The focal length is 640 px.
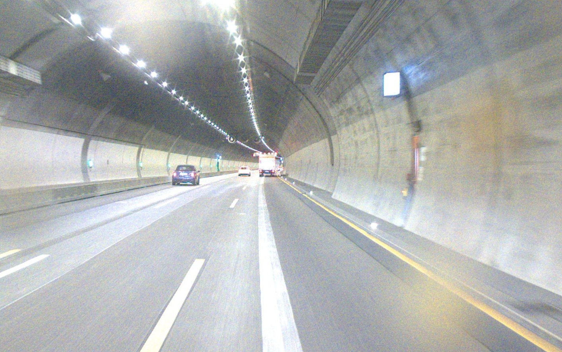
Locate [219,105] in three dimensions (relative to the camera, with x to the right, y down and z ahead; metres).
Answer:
(-7.17, -7.73, 74.37)

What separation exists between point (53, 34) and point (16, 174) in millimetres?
9516

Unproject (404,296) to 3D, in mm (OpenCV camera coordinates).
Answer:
(1472, 1374, 7735)

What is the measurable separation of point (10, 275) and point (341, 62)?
13974mm

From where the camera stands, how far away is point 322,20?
55.3 ft

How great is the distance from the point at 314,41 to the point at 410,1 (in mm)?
7369

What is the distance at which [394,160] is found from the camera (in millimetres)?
18021

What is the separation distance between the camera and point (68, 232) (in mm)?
14131

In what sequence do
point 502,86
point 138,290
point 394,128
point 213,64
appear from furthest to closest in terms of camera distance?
1. point 213,64
2. point 394,128
3. point 502,86
4. point 138,290

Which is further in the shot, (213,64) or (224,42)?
(213,64)

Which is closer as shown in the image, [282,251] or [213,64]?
[282,251]

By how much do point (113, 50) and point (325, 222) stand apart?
804 inches

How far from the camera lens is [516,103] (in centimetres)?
958

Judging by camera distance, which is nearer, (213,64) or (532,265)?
(532,265)

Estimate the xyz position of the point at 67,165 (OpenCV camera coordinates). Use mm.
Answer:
(-14036, -666, 42175)

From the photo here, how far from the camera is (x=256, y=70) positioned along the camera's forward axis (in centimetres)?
4112

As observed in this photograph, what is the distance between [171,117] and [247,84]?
19542 millimetres

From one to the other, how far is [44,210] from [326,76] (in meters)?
11.2

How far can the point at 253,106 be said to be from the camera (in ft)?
218

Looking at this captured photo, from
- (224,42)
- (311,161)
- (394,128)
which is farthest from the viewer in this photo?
(311,161)

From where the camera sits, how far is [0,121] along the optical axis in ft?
95.2

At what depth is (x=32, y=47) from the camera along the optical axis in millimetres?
26388

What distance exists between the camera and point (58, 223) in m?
16.3
